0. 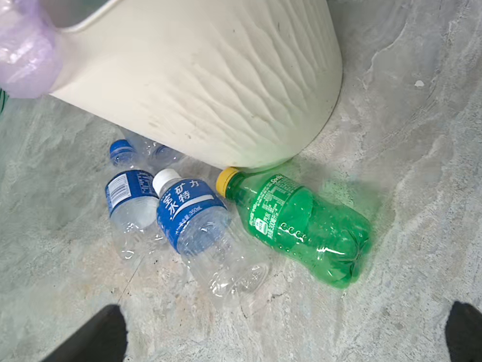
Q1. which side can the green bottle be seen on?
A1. right

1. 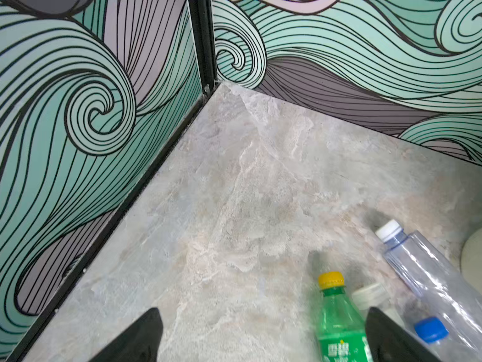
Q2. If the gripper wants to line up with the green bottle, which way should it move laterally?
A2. right

